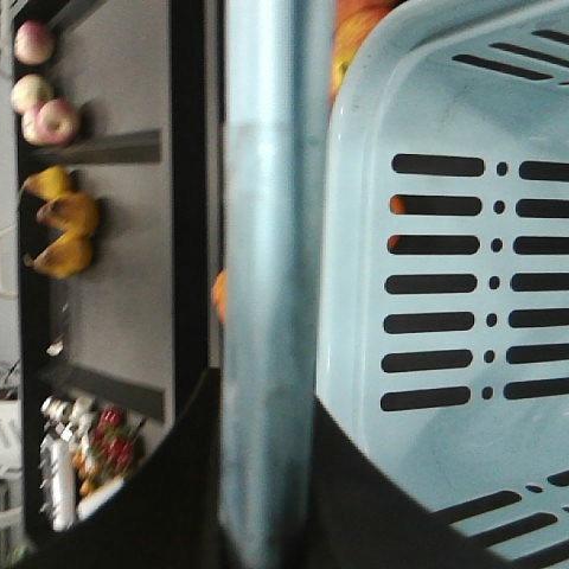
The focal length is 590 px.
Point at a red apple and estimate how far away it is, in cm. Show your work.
Pixel: (58, 121)
Edges: (58, 98), (58, 144)
Size in pixels = 144 - 98 = 46 px
Physical size: about 8.5 cm
Depth = focal length * physical size / size in pixels = 590 * 8.5 / 46 = 109.0 cm
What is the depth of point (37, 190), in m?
1.192
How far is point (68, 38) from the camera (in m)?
1.200
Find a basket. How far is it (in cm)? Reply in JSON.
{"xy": [483, 332], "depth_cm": 27.2}
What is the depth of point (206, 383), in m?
0.107
